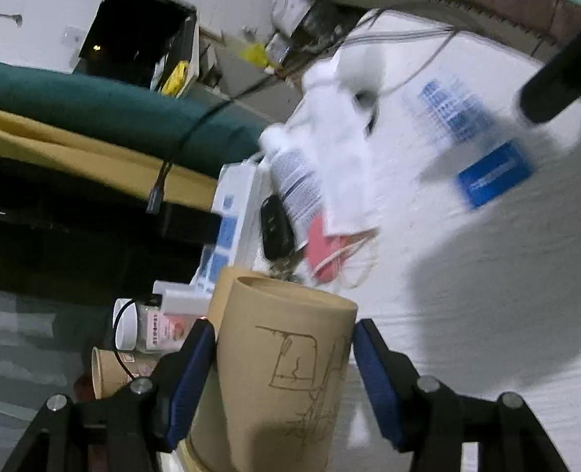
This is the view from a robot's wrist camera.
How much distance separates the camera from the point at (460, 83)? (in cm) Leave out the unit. 18
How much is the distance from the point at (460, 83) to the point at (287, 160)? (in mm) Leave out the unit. 165
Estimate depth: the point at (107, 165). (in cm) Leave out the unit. 60
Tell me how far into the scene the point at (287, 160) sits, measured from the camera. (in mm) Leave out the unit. 268
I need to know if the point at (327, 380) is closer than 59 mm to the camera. No.
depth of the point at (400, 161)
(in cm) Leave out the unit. 21
